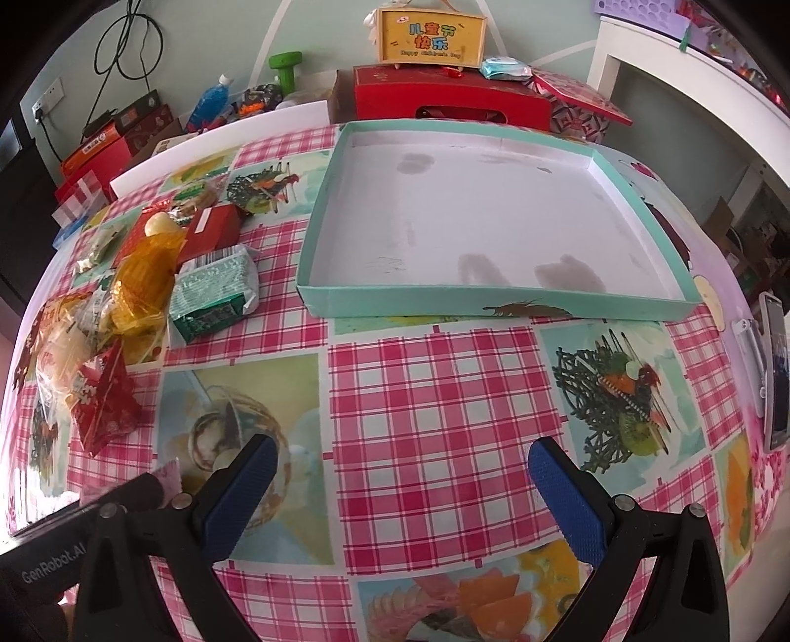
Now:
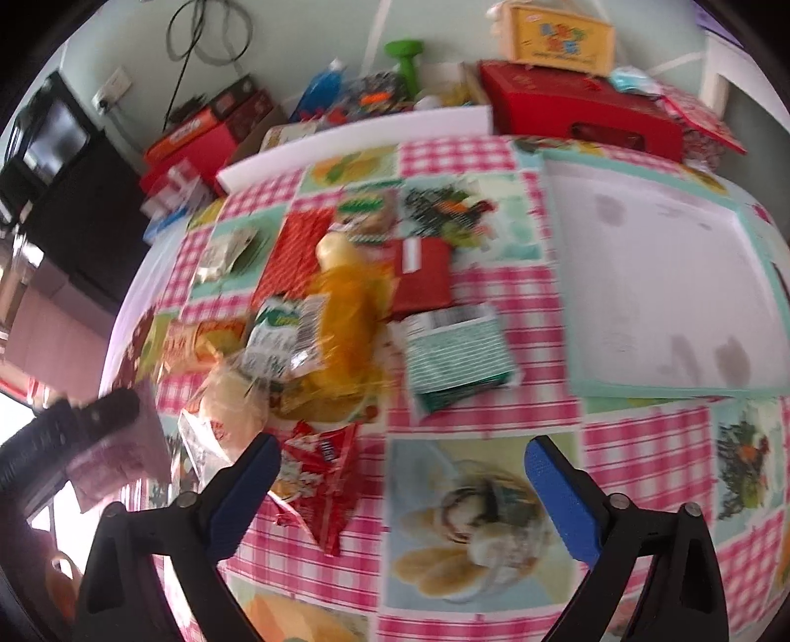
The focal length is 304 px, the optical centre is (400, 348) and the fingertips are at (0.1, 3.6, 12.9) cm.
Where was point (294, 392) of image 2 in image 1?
[103, 335]
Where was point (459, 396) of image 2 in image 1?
[208, 323]
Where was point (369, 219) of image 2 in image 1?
[190, 202]
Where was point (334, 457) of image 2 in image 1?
[106, 372]
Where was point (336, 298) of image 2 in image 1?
[136, 256]
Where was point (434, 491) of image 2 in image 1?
[189, 418]
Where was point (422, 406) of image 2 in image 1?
[179, 335]
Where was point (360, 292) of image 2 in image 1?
[157, 251]
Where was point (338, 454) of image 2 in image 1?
[106, 368]
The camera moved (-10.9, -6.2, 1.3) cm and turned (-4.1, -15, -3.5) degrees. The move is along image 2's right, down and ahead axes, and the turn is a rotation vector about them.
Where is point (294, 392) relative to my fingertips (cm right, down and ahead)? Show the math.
Same point in image 1: (103, 335)
Lens distortion: too large to triangulate
Estimated depth ≈ 18.1 cm
Right of the camera ≈ -6.6 cm
Down from the camera ≈ 2.8 cm
Offset = (right, down, depth) - fingertips = (-6.6, 2.8, 18.1) - (0.1, 3.6, 12.9) = (-6.7, -0.8, 5.2) cm
Between the fingers? no
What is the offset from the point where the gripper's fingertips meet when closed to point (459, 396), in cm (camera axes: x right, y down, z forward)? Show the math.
Same point in image 1: (208, 323)
Lens distortion: too large to triangulate
Estimated depth ≈ 17.7 cm
Right of the camera = (x - centre x) * depth / focal length = (459 - 400) * 17.7 / 304 = 3.4 cm
Down from the camera = (y - centre y) * depth / focal length = (396 - 348) * 17.7 / 304 = 2.8 cm
Offset = (right, down, depth) - fingertips = (3.4, 2.8, 17.7) - (0.1, 3.6, 12.9) = (3.3, -0.8, 4.8) cm
Between the fingers? no
